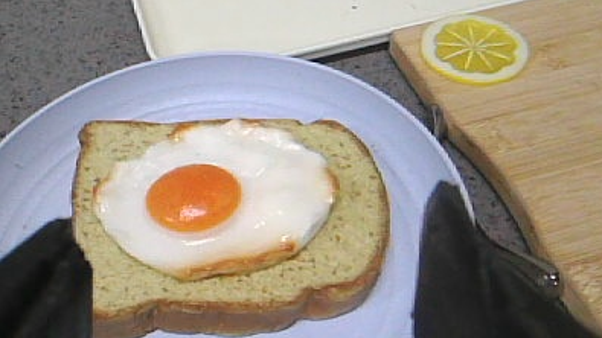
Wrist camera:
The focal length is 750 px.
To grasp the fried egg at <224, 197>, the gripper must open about 10 centimeters.
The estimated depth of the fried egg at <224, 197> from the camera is 32 centimeters.
